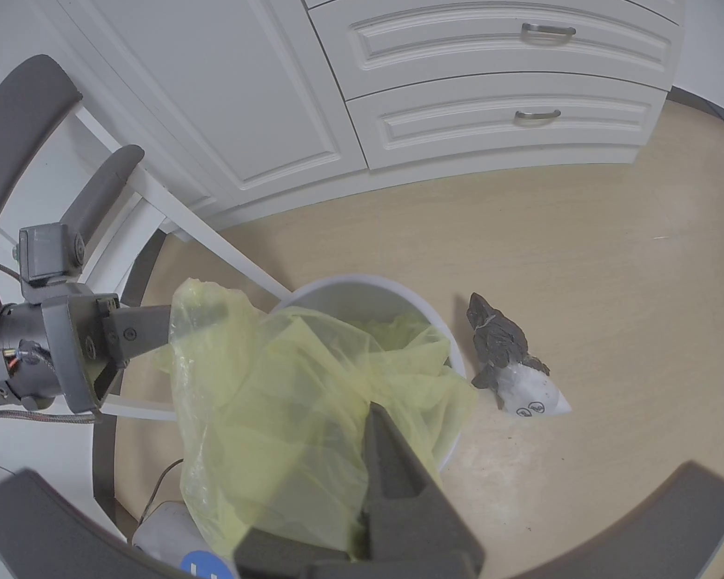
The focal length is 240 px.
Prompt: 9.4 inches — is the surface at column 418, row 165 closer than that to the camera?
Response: no

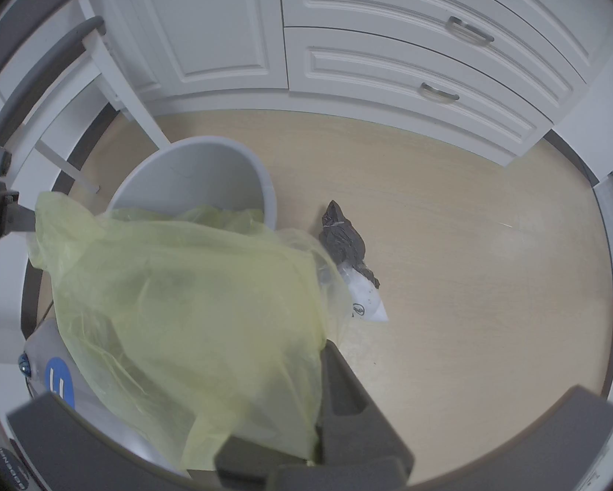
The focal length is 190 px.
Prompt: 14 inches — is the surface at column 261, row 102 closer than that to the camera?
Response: no

